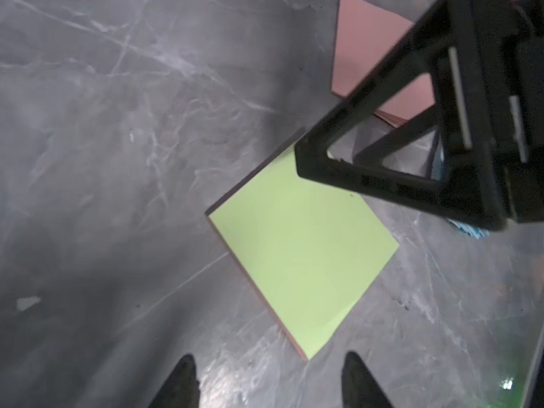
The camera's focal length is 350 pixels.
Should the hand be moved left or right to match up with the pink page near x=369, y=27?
right
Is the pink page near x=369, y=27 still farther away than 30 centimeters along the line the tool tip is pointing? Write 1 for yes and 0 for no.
0
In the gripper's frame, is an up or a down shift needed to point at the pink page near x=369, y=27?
up
